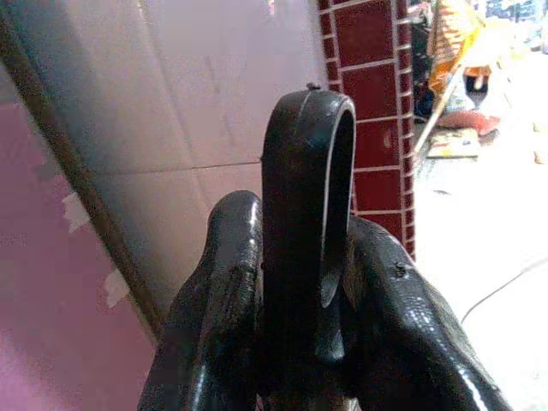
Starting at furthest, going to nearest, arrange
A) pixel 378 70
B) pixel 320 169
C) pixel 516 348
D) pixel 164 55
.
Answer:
1. pixel 516 348
2. pixel 164 55
3. pixel 378 70
4. pixel 320 169

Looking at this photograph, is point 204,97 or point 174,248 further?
point 174,248

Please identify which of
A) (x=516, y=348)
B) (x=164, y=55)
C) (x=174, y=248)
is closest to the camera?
(x=164, y=55)

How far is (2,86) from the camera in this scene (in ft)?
1.096

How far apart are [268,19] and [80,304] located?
0.344 m

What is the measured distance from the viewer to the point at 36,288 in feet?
1.077

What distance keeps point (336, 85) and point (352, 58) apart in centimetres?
2.6

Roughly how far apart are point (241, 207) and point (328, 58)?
255 millimetres

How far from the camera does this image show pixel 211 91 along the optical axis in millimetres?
352

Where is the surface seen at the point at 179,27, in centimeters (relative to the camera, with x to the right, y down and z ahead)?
(-9.3, -16.8, 32.8)

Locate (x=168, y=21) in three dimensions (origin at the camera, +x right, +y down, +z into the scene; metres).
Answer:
(-0.104, -0.174, 0.329)

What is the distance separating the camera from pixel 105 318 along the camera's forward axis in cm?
40.0

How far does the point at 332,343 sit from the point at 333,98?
46 mm

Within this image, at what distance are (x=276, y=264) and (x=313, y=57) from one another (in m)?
0.277

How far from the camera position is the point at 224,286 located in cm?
6.2

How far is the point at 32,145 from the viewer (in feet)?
1.129

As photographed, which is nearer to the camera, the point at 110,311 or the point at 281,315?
the point at 281,315

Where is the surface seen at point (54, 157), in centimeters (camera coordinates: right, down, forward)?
(-23.8, -5.1, 36.9)

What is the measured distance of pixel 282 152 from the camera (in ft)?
0.200

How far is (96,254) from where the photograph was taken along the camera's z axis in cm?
39.9

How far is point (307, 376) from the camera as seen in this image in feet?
0.209

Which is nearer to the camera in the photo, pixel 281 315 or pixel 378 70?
pixel 281 315

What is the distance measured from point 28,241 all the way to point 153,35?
0.232m
